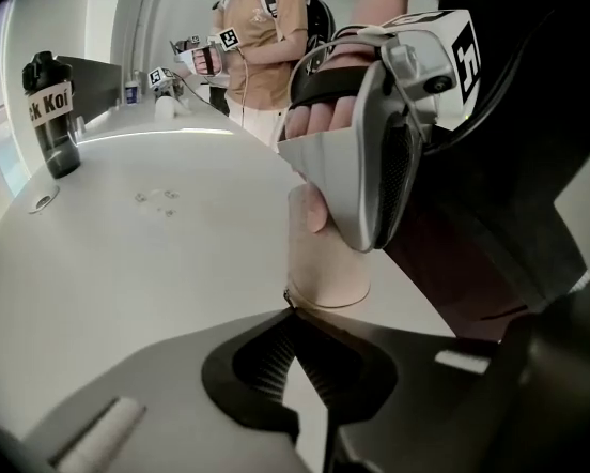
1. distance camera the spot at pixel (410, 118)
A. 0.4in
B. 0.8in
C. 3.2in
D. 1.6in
C. 3.2in
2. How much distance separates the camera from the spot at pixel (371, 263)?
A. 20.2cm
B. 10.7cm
A. 20.2cm
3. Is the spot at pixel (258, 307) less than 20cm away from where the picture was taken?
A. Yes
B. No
A. Yes
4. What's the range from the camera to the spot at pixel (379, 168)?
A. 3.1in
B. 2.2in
A. 3.1in
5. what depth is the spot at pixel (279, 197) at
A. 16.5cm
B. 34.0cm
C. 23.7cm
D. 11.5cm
C. 23.7cm
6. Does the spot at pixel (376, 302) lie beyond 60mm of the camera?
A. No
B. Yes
B. Yes
